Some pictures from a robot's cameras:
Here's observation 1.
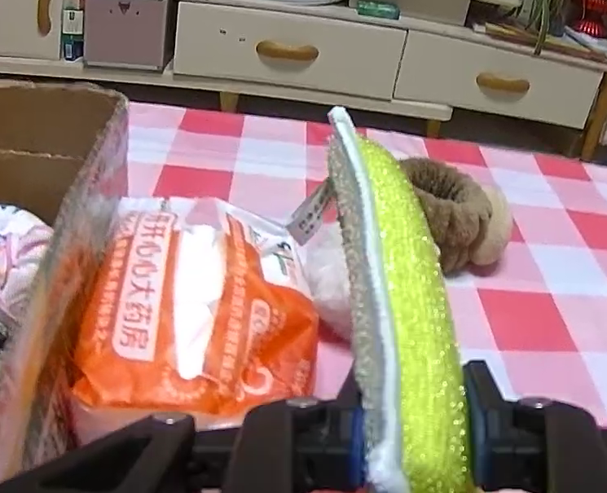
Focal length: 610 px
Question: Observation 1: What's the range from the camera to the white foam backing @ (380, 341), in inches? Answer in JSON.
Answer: {"estimate_in": 4.7}

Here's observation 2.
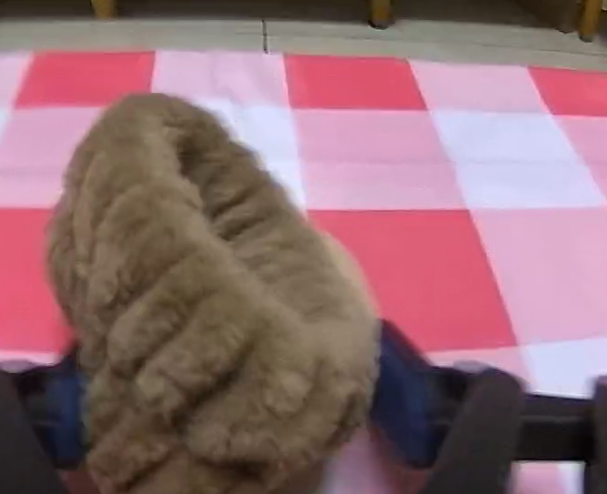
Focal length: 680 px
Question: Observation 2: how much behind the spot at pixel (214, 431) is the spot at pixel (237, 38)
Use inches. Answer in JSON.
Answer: {"estimate_in": 38.3}

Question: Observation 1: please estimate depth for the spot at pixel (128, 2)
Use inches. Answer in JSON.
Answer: {"estimate_in": 47.7}

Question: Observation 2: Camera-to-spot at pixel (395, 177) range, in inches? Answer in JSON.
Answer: {"estimate_in": 8.3}

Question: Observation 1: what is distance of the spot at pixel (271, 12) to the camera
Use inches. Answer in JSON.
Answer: {"estimate_in": 48.5}

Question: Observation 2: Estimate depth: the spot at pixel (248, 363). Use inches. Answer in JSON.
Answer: {"estimate_in": 3.9}

